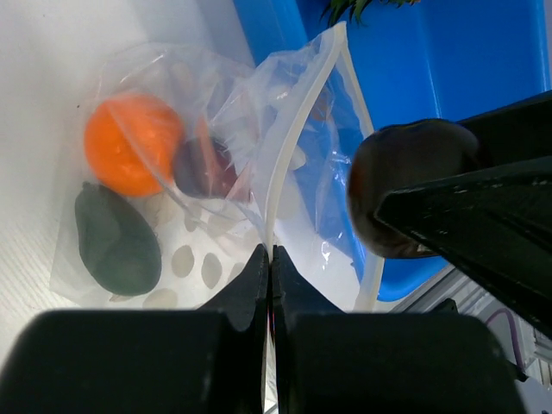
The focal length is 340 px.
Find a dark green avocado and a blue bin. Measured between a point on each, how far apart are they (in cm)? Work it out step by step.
Dark green avocado: at (119, 250), depth ≈ 29.9 cm
Blue bin: at (449, 59), depth ≈ 42.7 cm
Offset in the image plane ≈ 42.9 cm
Depth offset = 42.7 - 29.9 = 12.8 cm
Straight-line distance = sqrt(offset in the image plane^2 + depth offset^2) = sqrt(42.9^2 + 12.8^2) = 44.8 cm
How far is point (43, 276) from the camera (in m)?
0.289
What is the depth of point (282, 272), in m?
0.108
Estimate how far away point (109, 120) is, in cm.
25.6
